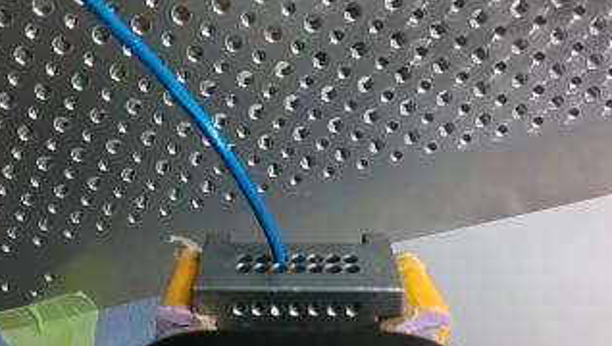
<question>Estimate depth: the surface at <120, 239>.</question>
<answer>35.4 centimetres</answer>
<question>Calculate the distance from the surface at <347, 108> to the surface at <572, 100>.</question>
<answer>12.4 centimetres</answer>
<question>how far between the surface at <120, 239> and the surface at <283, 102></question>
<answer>13.7 centimetres</answer>
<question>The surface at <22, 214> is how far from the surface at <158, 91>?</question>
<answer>12.0 centimetres</answer>
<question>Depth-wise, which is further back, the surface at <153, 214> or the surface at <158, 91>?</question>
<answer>the surface at <153, 214></answer>
